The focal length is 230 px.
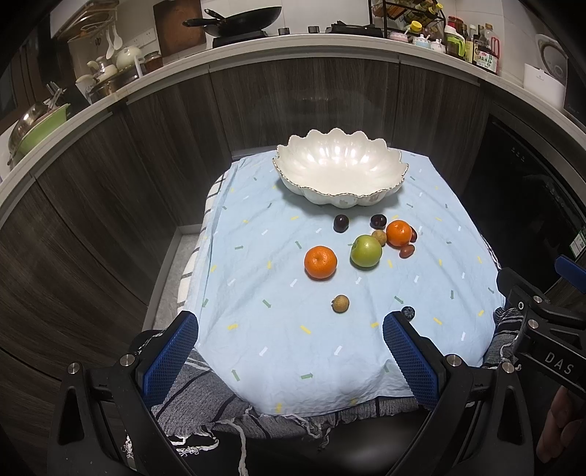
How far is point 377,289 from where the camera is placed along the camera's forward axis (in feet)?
1.016

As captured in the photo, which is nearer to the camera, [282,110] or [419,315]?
[419,315]

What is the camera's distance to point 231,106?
1.982 ft

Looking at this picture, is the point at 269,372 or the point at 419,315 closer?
the point at 269,372

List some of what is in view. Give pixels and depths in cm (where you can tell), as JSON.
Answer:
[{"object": "grey striped towel", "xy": [220, 410], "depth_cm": 18.6}, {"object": "white counter", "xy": [293, 42]}, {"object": "light blue cloth", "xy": [293, 330], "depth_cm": 28.5}, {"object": "green apple", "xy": [365, 251], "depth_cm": 31.2}, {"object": "white scalloped bowl", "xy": [341, 170], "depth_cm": 50.4}]

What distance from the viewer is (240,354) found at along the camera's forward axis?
0.266 metres

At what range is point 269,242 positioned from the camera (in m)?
0.386

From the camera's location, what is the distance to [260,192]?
47.6 cm

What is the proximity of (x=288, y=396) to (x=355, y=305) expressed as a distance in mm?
152

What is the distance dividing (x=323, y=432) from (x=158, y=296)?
866mm

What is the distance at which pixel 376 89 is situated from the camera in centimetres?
54.6

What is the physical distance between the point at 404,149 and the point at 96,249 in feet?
3.646

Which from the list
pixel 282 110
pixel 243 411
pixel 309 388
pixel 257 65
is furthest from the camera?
pixel 282 110

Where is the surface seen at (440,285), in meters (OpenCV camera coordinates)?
(0.237, 0.058, 0.295)

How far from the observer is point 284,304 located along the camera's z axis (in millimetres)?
311

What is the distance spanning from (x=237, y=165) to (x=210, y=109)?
0.898 feet

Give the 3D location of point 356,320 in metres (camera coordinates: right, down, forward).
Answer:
(0.089, 0.096, 0.284)

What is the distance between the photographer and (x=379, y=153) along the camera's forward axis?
1.577ft
